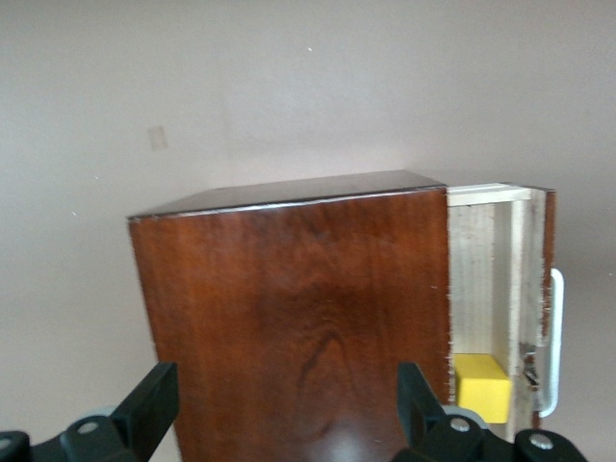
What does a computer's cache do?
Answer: It keeps frequently used data close at hand so it can be accessed faster.
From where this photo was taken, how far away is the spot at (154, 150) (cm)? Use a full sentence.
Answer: The picture puts the spot at (154, 150) at a depth of 49.7 cm.
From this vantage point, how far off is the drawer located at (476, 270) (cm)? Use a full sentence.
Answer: In camera coordinates, the drawer located at (476, 270) has a depth of 39.6 cm.
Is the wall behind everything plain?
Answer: Yes, mostly plain
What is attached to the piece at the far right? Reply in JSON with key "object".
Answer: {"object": "white handle"}
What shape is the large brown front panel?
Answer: Roughly rectangular
